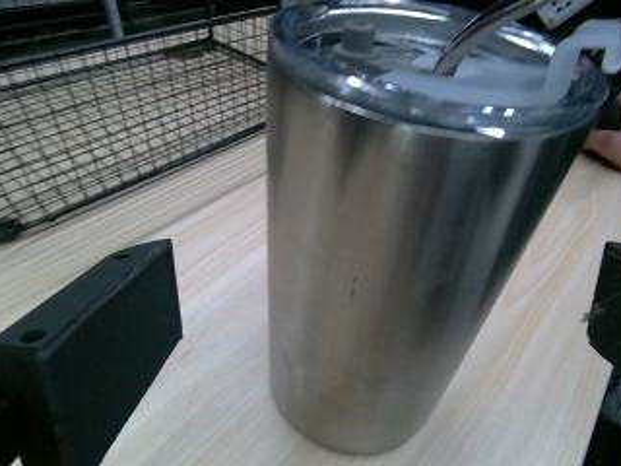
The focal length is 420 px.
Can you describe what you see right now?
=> A silvery tumbler with a clear lid stands on a light wood-grain surface between two dark gripper fingers, with a black wire mesh basket behind it.
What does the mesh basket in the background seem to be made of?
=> Black metal wire
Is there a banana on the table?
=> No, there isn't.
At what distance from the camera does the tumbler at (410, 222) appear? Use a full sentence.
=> The z-distance from the camera to the tumbler at (410, 222) is 10.1 cm.
